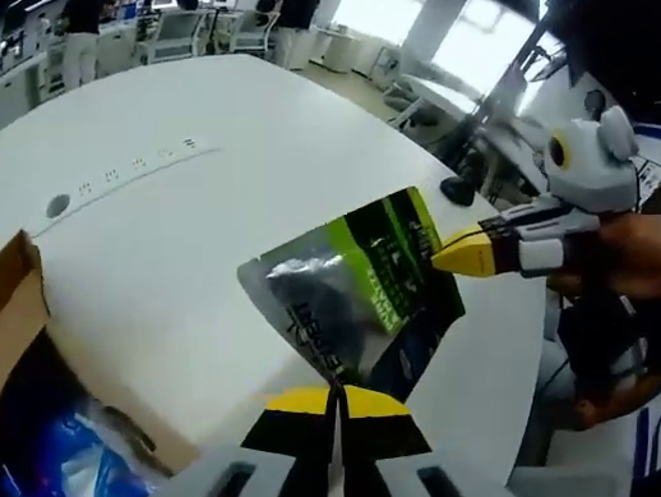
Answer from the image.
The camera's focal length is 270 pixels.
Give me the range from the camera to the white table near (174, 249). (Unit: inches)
8.8 inches

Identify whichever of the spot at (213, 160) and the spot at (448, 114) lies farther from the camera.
the spot at (448, 114)

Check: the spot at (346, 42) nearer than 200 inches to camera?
yes

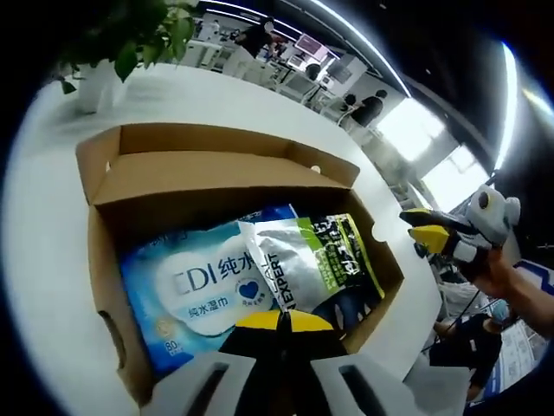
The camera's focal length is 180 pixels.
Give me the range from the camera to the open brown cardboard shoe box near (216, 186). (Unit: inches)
4.8 inches

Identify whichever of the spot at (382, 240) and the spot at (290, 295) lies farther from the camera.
the spot at (382, 240)

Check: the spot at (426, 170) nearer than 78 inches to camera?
no

